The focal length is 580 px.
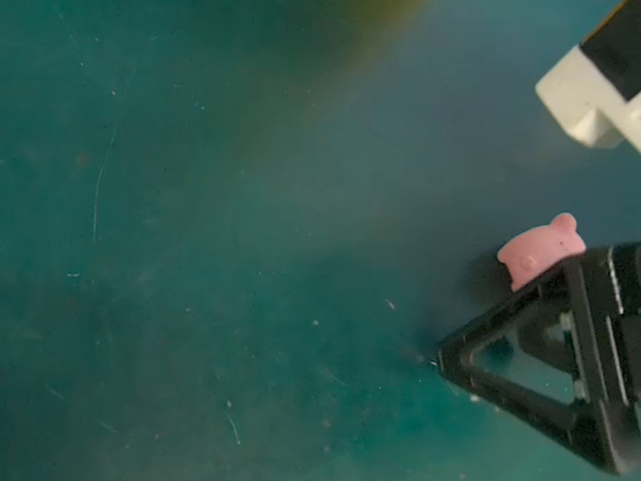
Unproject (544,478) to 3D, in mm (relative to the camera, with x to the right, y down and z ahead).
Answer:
(96, 100, 294)

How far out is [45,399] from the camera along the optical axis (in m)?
0.185

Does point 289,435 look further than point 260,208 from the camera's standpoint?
No

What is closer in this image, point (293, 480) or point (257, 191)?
point (293, 480)

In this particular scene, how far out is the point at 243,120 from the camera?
0.888 ft

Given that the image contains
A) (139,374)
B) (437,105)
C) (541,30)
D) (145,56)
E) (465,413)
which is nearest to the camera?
(139,374)

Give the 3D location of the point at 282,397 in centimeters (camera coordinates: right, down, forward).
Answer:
(-1.8, 5.9, 23.5)

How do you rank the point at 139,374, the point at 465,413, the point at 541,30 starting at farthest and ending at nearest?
the point at 541,30 > the point at 465,413 > the point at 139,374

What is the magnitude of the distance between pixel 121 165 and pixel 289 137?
0.086m

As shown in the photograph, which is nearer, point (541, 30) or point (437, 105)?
point (437, 105)

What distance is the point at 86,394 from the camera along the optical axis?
193 millimetres

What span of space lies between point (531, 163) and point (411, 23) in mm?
103

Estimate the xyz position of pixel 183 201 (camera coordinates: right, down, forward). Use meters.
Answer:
(-0.059, -0.014, 0.239)

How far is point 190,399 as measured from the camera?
21.3 centimetres

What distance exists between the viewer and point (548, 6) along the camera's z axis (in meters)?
0.447

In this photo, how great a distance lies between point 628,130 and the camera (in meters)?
0.218

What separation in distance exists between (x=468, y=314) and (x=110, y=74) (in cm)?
19.8

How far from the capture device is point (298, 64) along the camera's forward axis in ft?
0.989

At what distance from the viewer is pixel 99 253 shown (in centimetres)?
21.2

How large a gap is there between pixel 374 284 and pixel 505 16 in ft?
0.744

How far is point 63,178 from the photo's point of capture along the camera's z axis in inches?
8.39

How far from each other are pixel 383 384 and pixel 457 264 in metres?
0.078

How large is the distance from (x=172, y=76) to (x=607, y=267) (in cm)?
17.9
